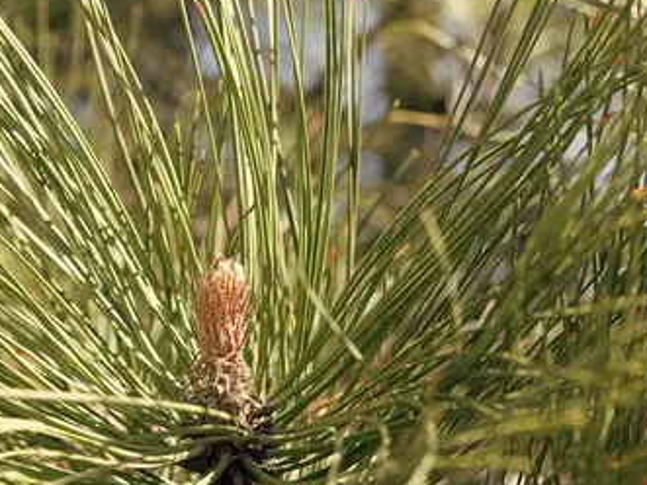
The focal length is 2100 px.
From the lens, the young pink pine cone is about 21 in away.
